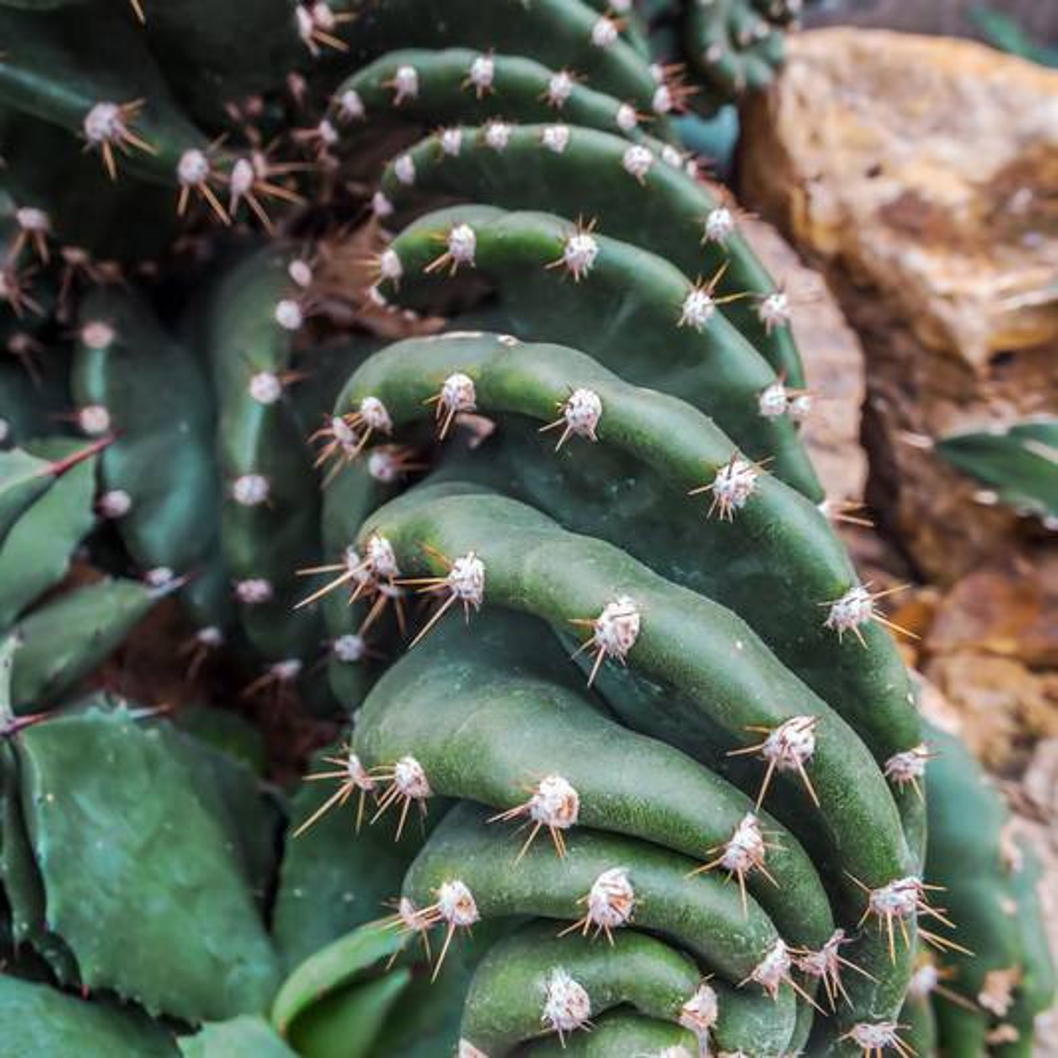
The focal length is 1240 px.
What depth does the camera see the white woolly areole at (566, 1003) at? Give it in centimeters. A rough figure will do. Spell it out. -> twenty-two centimetres
